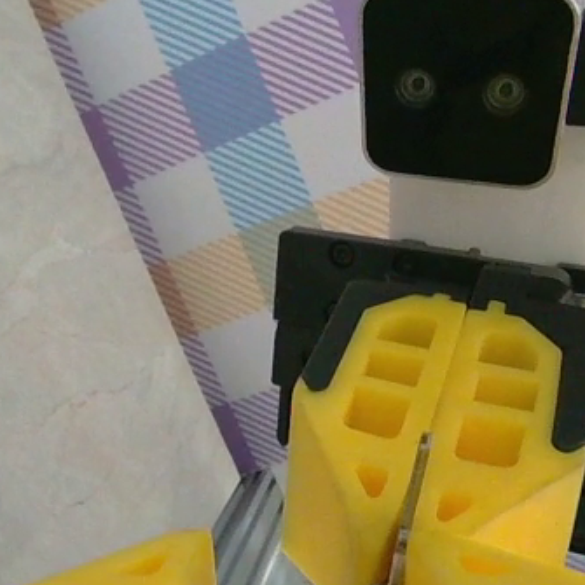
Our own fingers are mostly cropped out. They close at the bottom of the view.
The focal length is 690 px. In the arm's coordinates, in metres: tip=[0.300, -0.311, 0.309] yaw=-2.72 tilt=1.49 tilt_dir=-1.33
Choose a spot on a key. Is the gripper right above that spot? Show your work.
Key: at (404, 557)
Spot straight below the gripper: left of the image
Error right in the image ≈ 0.006 m
Error up in the image ≈ 0.002 m
Image right, in the arm's axes = (cos(yaw), sin(yaw)) = (cos(-2.72), sin(-2.72)) = (-0.912, -0.409)
Image up, in the arm's axes = (-sin(yaw), cos(yaw)) = (0.409, -0.912)
Move = error right × image right + error up × image up = 0.006 × (-0.912, -0.409) + 0.002 × (0.409, -0.912) = (-0.005, -0.004) m
New position = tip + move = (0.300, -0.311) + (-0.005, -0.004) = (0.295, -0.315) m
Distance to move = √((-0.005)² + (-0.004)²) = 0.006 m
Lined up (within 0.02 m)? 0.006 < 0.02, so yes
